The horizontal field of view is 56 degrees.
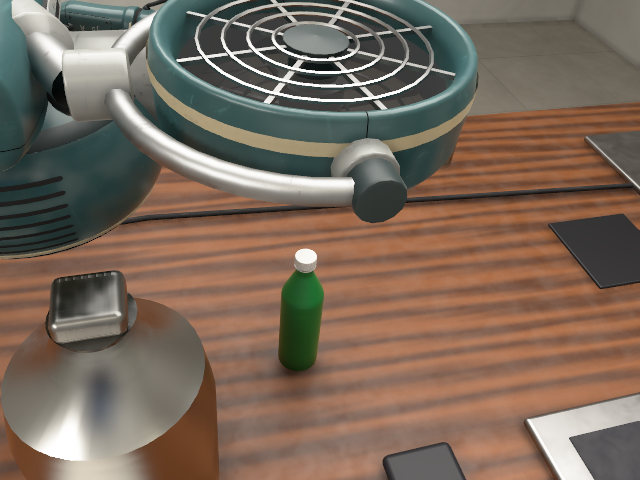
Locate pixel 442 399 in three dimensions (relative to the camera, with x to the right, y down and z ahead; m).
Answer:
(0.201, 0.262, 0.986)

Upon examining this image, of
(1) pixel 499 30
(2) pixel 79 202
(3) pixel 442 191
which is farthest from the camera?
(1) pixel 499 30

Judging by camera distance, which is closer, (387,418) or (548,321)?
(387,418)

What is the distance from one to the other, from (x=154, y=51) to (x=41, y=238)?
248mm

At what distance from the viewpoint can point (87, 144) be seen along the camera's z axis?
1.773ft

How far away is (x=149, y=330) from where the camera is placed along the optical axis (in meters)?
0.634

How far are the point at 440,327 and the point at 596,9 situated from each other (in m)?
3.774

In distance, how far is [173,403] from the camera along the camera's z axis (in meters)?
0.618

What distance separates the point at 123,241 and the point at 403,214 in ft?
1.951

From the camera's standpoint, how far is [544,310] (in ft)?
3.774

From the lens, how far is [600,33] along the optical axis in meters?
4.030

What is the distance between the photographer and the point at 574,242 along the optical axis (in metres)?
1.293

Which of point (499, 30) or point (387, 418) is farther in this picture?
point (499, 30)

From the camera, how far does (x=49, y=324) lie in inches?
21.60

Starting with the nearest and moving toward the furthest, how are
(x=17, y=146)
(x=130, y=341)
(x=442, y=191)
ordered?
(x=17, y=146), (x=130, y=341), (x=442, y=191)

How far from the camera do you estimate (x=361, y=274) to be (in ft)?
3.882

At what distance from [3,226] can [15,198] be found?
0.030 metres

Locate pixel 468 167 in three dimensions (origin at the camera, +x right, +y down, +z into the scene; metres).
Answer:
(0.367, -0.179, 1.485)

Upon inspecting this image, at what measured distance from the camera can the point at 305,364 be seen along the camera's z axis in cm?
99.1

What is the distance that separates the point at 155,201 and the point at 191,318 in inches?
13.51

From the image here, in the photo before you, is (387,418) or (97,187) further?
(387,418)

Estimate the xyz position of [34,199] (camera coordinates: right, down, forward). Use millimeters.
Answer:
(-248, -35, 522)

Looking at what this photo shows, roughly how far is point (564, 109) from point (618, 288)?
720mm
